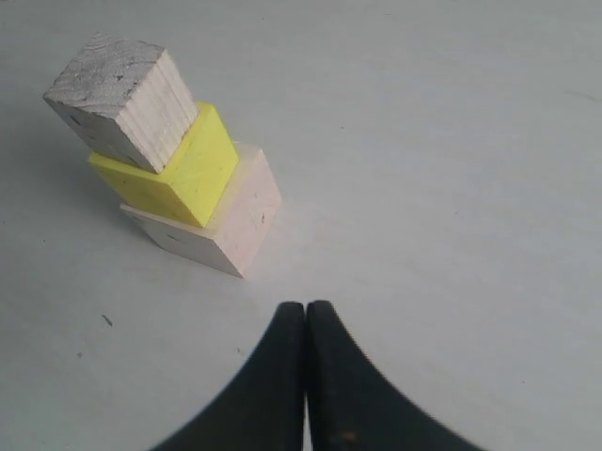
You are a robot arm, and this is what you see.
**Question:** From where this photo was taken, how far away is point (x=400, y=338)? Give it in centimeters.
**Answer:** The depth is 34.2 cm.

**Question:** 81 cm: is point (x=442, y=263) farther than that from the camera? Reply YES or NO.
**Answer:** NO

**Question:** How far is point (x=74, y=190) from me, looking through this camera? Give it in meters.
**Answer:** Somewhere near 0.462 m.

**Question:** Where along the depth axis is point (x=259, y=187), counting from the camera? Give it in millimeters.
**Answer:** Approximately 358 mm.

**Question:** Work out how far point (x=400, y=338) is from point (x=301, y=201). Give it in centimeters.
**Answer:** They're about 14.3 cm apart.

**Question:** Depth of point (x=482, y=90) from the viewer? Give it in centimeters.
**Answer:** Roughly 43.5 cm.

